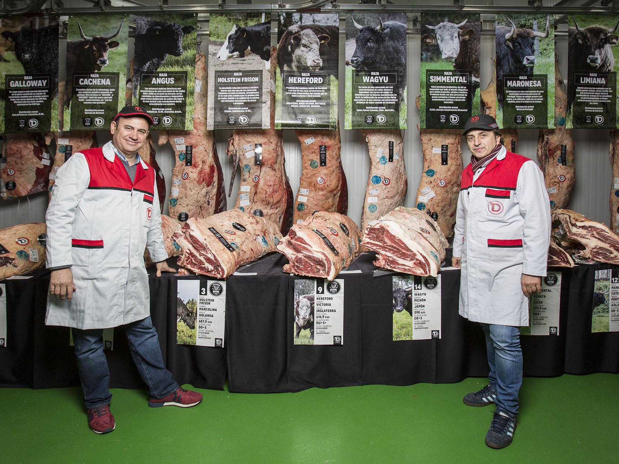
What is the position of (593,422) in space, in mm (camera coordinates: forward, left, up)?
(2948, -1899, -1274)

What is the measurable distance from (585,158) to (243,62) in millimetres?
4114

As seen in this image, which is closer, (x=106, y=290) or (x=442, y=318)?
(x=106, y=290)

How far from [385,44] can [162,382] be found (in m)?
3.64

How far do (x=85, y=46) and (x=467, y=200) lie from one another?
394cm

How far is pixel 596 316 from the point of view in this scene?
360 centimetres

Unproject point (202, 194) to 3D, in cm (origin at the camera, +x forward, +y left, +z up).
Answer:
(456, 115, 40)

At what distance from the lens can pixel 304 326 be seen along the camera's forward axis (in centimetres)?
321

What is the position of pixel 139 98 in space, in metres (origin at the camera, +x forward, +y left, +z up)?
(4.23, 1.70, 1.34)

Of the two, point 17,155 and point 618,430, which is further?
point 17,155

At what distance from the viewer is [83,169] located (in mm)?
2540

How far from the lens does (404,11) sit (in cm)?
433

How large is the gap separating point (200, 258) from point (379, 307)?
1.40 metres

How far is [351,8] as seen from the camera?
424 centimetres

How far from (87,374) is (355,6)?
155 inches

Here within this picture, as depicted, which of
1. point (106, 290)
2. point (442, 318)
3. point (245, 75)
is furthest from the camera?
point (245, 75)

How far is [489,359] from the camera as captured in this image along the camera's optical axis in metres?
3.07

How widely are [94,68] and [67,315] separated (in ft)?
9.15

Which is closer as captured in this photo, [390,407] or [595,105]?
[390,407]

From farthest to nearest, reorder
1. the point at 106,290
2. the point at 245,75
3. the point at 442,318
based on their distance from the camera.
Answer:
the point at 245,75 → the point at 442,318 → the point at 106,290

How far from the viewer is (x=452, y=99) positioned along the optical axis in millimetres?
4324

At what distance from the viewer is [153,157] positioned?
4.59 metres

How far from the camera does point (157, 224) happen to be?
3.01 meters
